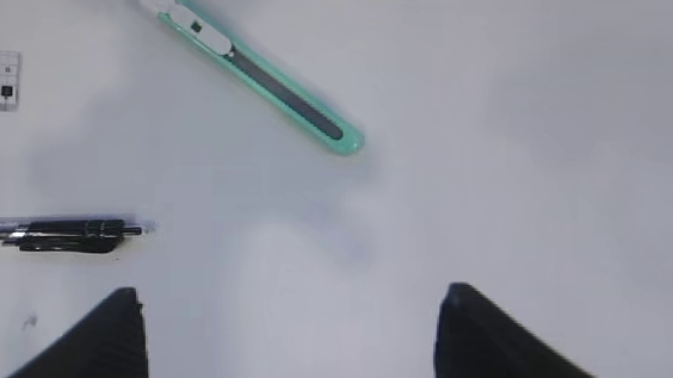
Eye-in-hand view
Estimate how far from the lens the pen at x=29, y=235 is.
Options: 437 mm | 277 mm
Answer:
277 mm
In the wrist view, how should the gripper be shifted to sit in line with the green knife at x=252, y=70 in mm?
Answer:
14 mm to the left and 4 mm up
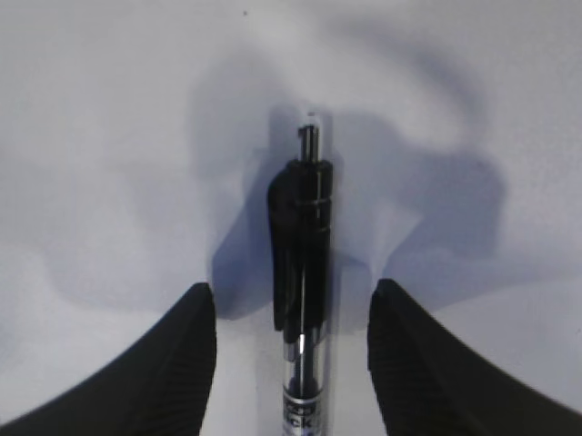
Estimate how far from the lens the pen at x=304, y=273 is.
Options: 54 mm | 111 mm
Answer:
111 mm
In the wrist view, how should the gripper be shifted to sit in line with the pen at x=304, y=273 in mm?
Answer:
4 mm to the right and 11 mm up
